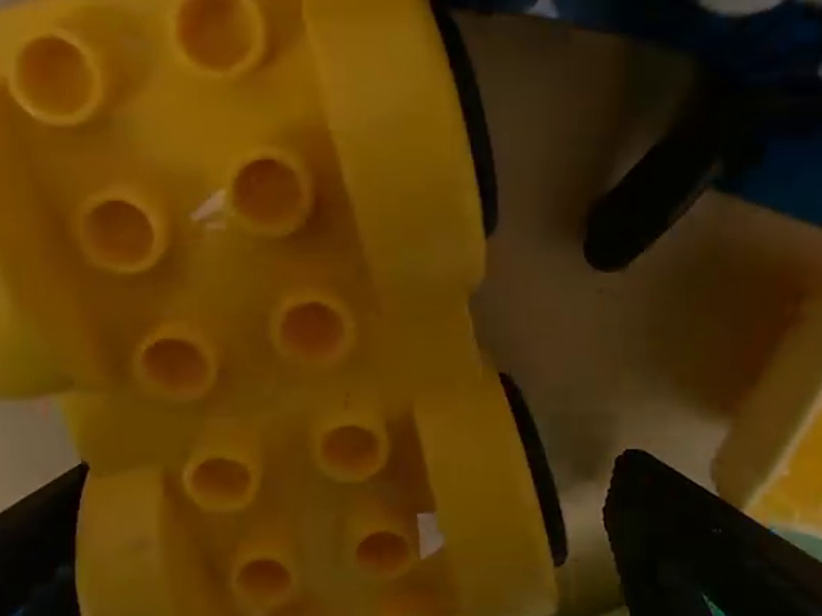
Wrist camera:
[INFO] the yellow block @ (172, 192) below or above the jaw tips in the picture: Above.
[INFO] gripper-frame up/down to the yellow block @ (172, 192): Up by 54 mm.
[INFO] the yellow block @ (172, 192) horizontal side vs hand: Left.
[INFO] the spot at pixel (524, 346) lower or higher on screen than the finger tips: Higher.
